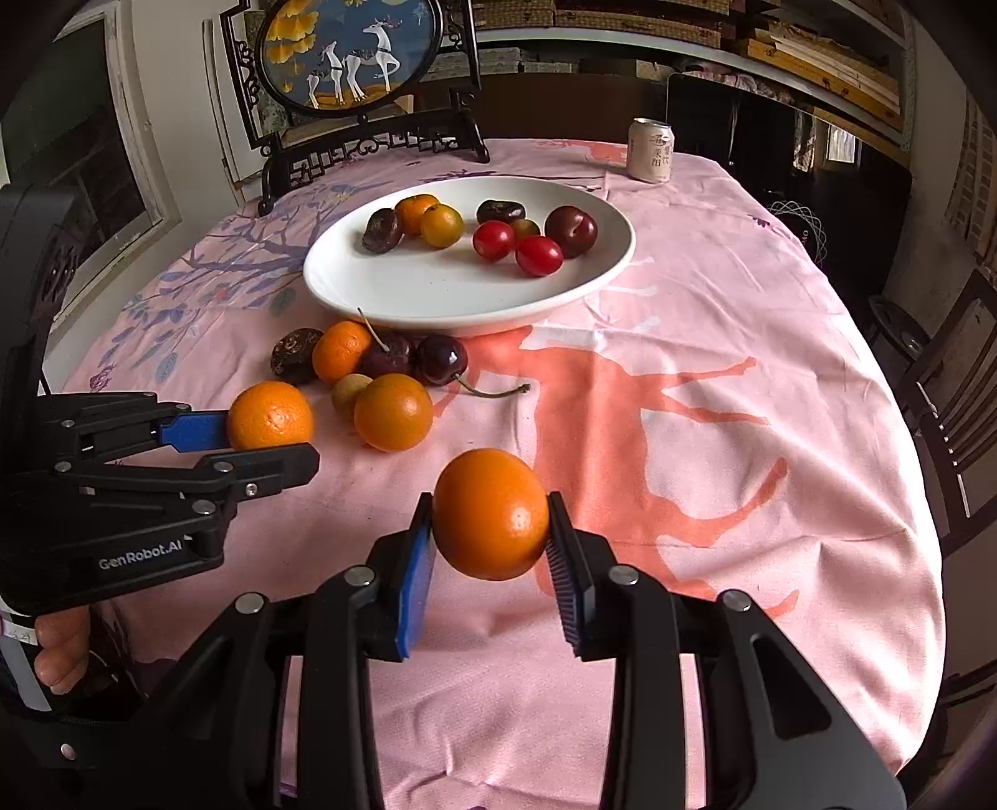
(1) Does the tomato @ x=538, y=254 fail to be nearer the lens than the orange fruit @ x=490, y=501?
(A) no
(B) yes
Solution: B
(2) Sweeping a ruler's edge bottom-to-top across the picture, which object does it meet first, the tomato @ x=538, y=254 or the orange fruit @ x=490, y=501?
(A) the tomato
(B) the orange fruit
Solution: B
